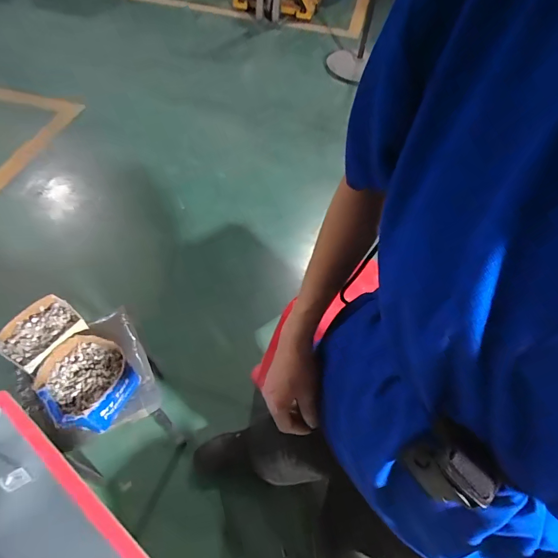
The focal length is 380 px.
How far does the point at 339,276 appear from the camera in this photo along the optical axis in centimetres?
44.7

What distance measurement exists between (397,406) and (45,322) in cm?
73.6

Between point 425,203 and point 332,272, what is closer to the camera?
point 425,203

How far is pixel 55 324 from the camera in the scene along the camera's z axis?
76.7 centimetres

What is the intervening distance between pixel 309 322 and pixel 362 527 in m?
0.78

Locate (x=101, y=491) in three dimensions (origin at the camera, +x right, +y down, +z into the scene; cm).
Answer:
(-49.6, 59.2, 105.0)

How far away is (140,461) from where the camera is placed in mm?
1122

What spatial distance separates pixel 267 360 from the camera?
1152 mm

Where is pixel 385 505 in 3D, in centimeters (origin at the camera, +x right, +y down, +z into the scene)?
(10.3, 21.9, 36.3)

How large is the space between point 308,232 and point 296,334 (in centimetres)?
182.9

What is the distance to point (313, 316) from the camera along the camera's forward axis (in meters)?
0.45

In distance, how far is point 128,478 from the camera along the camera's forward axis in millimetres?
1100

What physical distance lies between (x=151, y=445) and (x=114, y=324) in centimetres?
45.9

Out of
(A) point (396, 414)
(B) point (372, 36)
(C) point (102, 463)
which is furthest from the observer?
(B) point (372, 36)

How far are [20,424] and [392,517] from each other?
1.296ft

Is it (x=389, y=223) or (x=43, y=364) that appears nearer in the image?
(x=389, y=223)

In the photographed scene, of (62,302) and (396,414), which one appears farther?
(62,302)

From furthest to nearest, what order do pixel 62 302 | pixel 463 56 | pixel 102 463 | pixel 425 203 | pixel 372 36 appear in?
pixel 372 36, pixel 102 463, pixel 62 302, pixel 425 203, pixel 463 56

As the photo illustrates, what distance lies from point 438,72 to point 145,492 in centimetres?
127.4

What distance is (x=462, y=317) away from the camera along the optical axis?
19.6 cm

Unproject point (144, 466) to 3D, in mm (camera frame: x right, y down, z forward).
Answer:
(-402, 563, 1128)

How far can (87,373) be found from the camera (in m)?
0.74

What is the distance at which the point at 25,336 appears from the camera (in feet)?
2.47
